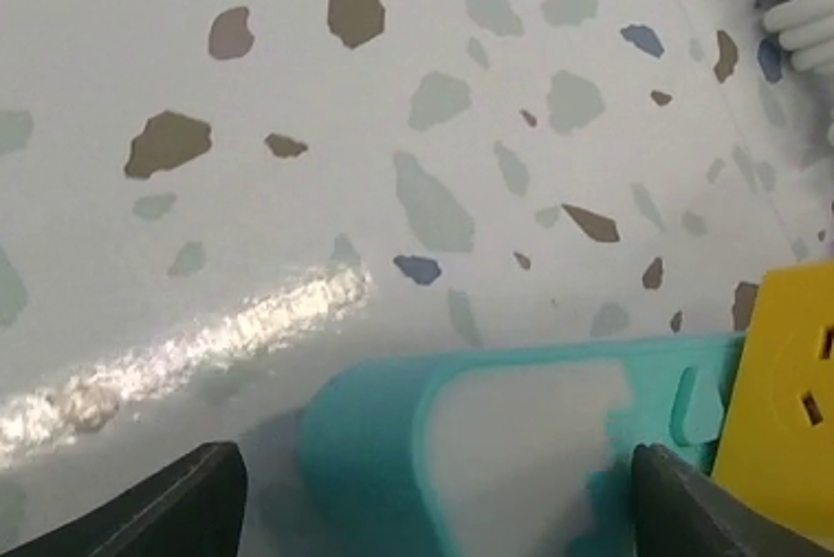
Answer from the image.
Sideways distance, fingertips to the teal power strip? Right 0.6 cm
